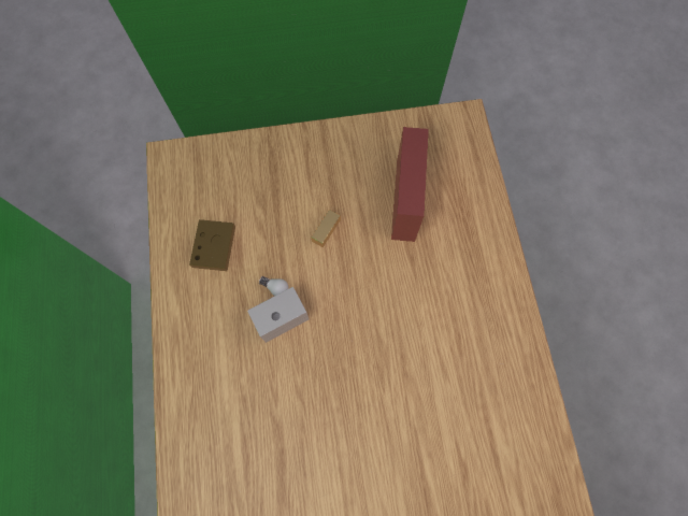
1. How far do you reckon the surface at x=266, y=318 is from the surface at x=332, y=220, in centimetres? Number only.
18.3
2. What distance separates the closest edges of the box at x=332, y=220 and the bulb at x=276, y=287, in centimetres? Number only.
7.6
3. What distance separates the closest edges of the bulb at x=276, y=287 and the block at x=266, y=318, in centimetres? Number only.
0.5
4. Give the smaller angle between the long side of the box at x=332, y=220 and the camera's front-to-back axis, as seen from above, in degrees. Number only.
32
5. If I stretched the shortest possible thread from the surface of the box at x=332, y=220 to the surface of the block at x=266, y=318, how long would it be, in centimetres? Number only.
8.4
